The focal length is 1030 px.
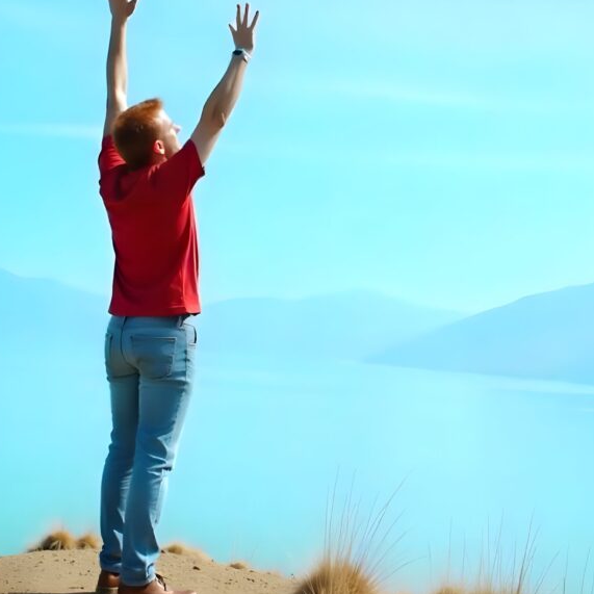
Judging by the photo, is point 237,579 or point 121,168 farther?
point 237,579

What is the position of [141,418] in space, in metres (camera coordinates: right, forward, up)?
(-0.68, 4.51, -0.54)

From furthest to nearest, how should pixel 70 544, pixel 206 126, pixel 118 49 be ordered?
pixel 70 544 > pixel 118 49 > pixel 206 126

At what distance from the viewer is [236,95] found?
439cm

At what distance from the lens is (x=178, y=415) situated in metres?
4.52

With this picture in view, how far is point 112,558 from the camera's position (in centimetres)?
489

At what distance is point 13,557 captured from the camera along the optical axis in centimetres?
589

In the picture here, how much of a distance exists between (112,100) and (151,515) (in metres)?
1.98

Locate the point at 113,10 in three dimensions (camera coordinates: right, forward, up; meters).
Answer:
(-0.91, 5.13, 1.43)

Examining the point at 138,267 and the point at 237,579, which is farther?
the point at 237,579

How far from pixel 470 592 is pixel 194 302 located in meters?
1.97

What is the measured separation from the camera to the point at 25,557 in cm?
586

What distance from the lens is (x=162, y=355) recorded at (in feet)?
14.5

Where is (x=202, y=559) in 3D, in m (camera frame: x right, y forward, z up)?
(-0.58, 6.24, -1.60)

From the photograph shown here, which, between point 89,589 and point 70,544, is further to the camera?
point 70,544

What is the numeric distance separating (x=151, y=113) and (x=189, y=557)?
294cm

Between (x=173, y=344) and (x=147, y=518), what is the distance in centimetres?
77

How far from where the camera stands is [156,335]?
14.5 feet

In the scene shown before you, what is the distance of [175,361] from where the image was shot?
4435mm

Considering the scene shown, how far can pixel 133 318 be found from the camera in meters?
4.51

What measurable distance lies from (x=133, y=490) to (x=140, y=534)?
20 centimetres

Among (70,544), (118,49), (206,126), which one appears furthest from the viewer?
(70,544)

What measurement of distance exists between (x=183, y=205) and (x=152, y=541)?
1492mm
